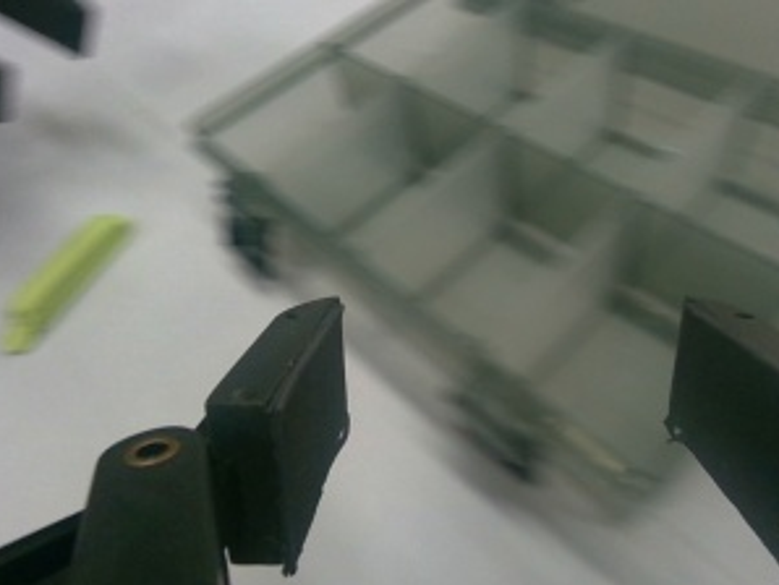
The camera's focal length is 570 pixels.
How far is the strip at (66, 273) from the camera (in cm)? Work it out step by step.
Real span ≈ 6.7 cm
Edge pixels: (0, 348), (118, 215)
Apparent span = √((118 − 0)² + (348 − 215)²) = 178 px
Distance = focal length × real span ÷ apparent span = 570 × 6.7 ÷ 178 = 21.5 cm
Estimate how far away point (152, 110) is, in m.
0.293
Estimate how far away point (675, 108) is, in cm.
20.4
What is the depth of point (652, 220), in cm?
15.4
